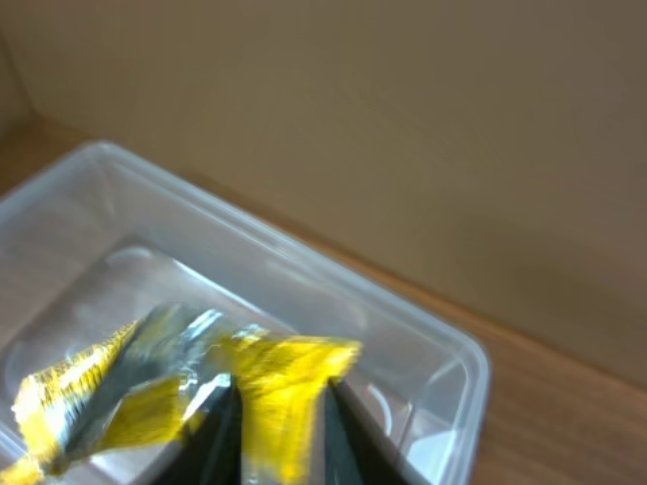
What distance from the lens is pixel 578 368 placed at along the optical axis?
0.38m

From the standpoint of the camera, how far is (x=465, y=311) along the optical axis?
0.40 metres

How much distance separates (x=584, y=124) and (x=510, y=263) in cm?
12.6

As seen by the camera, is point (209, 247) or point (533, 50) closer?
point (533, 50)

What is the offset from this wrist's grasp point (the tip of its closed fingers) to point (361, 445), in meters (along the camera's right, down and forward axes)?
(0.015, -0.004, -0.029)

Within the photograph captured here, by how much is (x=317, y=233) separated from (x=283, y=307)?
0.10 m

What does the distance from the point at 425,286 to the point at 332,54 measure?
224 millimetres

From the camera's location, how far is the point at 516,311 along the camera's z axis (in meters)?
0.38

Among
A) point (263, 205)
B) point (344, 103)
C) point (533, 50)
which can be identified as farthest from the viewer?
point (263, 205)

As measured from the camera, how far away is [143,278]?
363 mm

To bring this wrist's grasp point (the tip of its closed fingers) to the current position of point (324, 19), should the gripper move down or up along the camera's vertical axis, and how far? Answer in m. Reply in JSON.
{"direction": "up", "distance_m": 0.162}

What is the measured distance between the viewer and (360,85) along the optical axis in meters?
0.28

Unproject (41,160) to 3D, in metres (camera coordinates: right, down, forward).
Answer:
(-0.289, -0.084, 0.423)

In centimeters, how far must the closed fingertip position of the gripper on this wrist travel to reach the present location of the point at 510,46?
21.5

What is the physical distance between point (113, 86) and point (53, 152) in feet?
0.39

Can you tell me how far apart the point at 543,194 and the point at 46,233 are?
34.9cm

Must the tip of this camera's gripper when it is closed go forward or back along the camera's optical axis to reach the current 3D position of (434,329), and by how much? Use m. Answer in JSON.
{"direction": "forward", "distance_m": 0.178}

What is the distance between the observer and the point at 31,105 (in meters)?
0.45

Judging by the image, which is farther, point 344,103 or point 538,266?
point 538,266

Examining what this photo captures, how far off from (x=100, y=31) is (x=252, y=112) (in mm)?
138

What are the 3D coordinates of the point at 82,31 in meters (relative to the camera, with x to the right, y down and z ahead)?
(-0.193, -0.170, 0.334)

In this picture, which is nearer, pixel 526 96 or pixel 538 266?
pixel 526 96

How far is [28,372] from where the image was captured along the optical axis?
304 millimetres

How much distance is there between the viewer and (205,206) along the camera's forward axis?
0.997 ft

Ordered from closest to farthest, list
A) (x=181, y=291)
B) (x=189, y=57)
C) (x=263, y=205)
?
(x=189, y=57), (x=181, y=291), (x=263, y=205)

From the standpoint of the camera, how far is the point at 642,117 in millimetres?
232

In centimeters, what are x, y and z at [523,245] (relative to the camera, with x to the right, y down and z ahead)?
(14.2, 0.2, 32.5)
